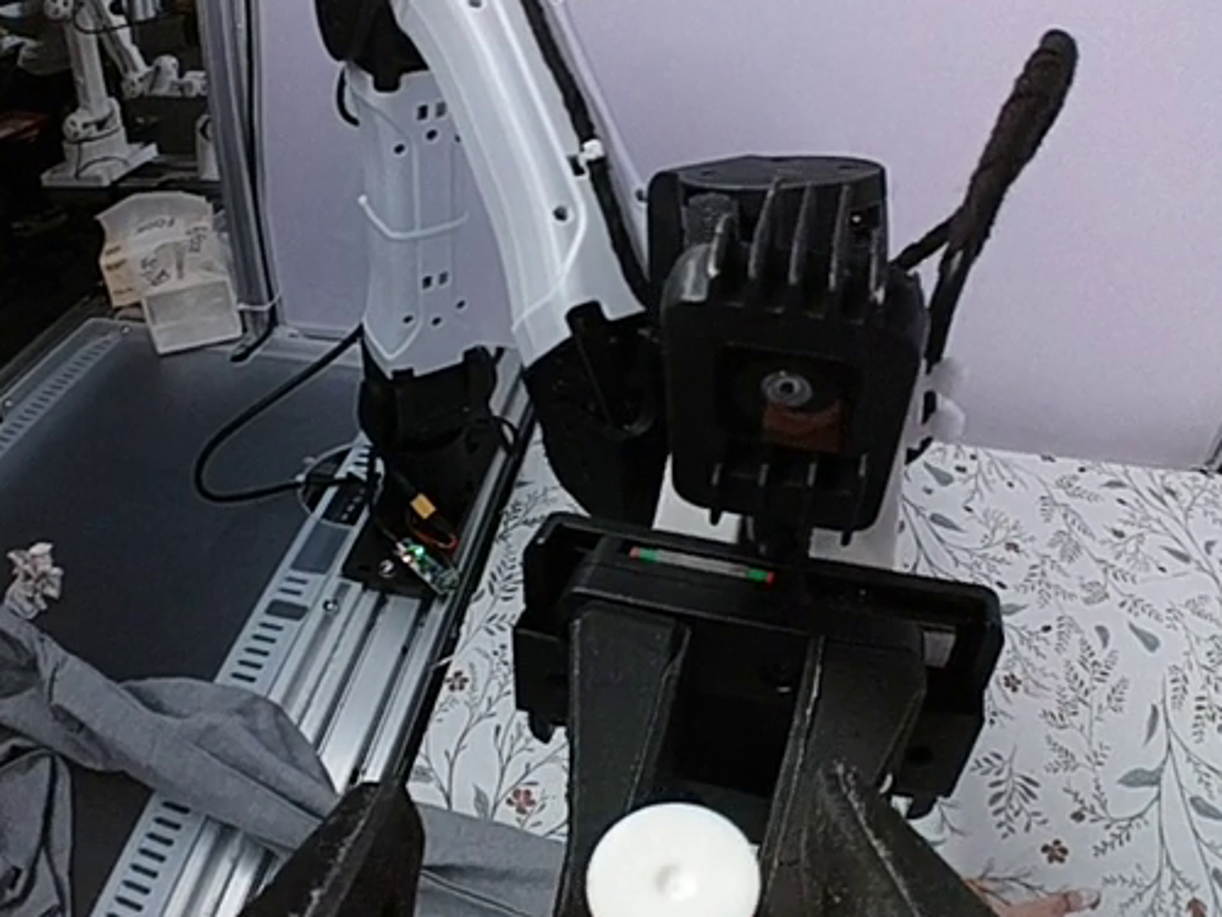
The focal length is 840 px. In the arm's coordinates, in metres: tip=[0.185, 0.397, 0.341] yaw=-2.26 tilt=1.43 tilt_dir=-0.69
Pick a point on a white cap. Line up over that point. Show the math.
White cap: at (670, 874)
Spot straight below the gripper: (596, 903)
Offset right in the picture ≈ 0.005 m
Offset up in the picture ≈ -0.019 m, ignoring height (the point only appears above the landing spot because of the viewpoint)
Picture right, in the arm's axes = (cos(yaw), sin(yaw)) = (cos(-2.26), sin(-2.26)) = (-0.636, -0.772)
Picture up, in the arm's axes = (-sin(yaw), cos(yaw)) = (0.772, -0.636)
Move = offset right · picture right + offset up · picture up = 0.005 · (-0.636, -0.772) + (-0.019) · (0.772, -0.636) = (-0.018, 0.008) m
New position = tip + move = (0.185, 0.397) + (-0.018, 0.008) = (0.167, 0.405) m
Length of the move = √((-0.018)² + 0.008²) = 0.01970 m
Lined up to begin with (within 0.02 m)? 0.01970 < 0.02, so yes
